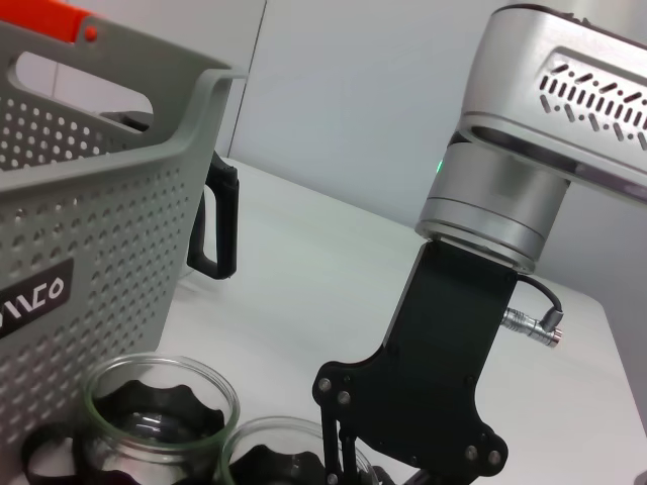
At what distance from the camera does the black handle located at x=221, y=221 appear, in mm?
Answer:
479 mm.
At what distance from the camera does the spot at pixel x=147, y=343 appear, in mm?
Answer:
367 mm.
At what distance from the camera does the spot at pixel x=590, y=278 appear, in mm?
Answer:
839 mm.
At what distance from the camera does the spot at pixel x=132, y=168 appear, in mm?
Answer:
267 mm.
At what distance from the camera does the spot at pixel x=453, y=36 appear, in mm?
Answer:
814 mm.
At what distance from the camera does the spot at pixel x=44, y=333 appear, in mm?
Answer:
254 mm.
